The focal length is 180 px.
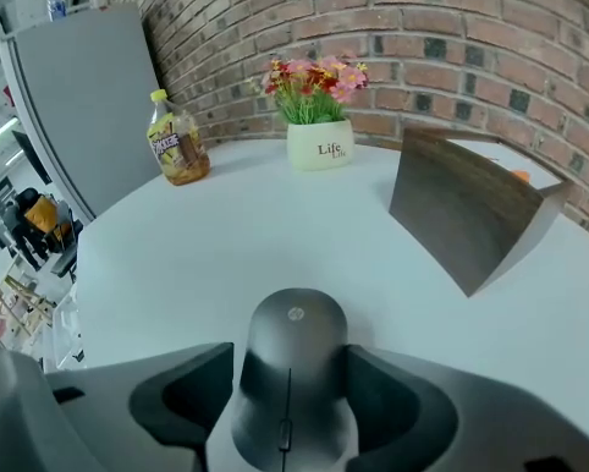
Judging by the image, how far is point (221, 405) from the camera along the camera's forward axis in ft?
0.210

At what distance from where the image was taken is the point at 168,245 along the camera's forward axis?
217mm

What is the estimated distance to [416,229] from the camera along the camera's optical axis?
169 mm

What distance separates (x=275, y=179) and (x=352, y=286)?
238 millimetres

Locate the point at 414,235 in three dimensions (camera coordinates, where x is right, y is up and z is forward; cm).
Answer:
(12.5, 0.3, 17.3)

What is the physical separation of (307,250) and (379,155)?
313 mm

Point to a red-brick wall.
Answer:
(451,22)

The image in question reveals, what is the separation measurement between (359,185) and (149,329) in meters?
0.313

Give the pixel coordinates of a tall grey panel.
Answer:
[86, 83]

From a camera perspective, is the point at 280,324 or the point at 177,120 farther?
the point at 177,120

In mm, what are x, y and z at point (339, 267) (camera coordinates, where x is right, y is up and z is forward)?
(40, -27, 159)

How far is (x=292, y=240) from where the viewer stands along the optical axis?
193mm

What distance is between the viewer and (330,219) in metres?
0.212

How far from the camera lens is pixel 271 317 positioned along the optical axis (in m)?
0.095

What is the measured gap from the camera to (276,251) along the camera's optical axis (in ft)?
0.602

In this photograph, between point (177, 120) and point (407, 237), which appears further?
point (177, 120)

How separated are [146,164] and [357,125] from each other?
84.2 centimetres

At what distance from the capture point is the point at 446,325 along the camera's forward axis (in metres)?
0.105

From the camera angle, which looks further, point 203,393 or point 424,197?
point 424,197
